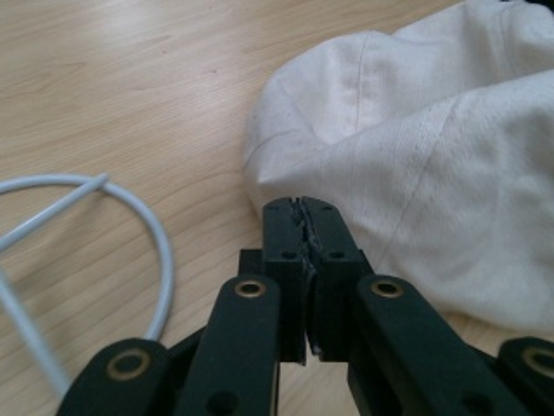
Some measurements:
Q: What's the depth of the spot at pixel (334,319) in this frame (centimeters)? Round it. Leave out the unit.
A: 8
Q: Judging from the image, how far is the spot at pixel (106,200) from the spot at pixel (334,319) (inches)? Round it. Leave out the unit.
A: 6
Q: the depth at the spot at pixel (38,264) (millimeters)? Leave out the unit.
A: 170
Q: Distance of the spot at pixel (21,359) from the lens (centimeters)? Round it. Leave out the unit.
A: 15
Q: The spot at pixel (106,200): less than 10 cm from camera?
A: No
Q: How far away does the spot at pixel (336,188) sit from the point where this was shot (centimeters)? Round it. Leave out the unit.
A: 16
